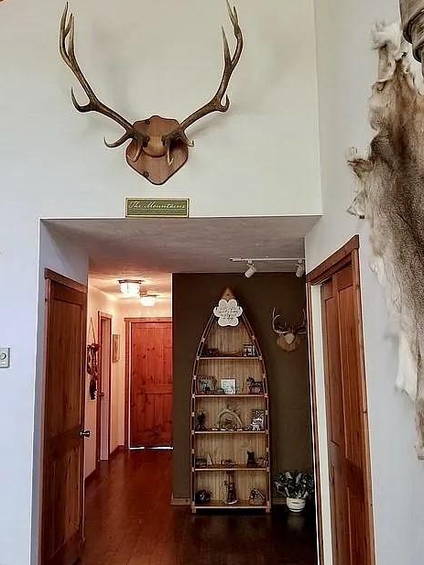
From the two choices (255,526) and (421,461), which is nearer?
(421,461)

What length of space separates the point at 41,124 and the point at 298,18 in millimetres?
1709

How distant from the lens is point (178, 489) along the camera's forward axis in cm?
559

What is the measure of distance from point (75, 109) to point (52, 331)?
1388 millimetres

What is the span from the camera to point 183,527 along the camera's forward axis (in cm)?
481

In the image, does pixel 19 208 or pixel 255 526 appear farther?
pixel 255 526

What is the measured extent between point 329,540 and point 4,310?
2456 millimetres

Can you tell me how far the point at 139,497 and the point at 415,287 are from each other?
194 inches

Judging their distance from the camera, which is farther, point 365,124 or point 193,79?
point 193,79

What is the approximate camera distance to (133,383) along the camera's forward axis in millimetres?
8923

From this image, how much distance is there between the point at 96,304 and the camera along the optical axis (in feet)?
23.6

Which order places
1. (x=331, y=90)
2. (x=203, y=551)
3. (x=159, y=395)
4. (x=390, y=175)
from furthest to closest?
(x=159, y=395) > (x=203, y=551) > (x=331, y=90) > (x=390, y=175)

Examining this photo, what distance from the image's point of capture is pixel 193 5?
3484 millimetres

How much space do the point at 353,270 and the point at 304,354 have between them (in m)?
3.32

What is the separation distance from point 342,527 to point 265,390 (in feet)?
7.69

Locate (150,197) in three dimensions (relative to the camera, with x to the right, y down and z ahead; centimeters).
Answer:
(-37, -51, 331)

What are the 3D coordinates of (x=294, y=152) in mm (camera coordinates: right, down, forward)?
(495, -782, 3340)

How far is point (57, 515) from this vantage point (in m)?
3.65

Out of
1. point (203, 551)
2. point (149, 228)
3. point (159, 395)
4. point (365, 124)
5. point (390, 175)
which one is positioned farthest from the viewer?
point (159, 395)

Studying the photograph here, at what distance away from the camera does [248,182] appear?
3.33 metres

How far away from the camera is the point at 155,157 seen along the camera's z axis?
10.9 ft

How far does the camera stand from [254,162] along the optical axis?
334 cm

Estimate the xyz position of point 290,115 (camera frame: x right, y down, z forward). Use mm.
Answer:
(478, -1012, 3371)
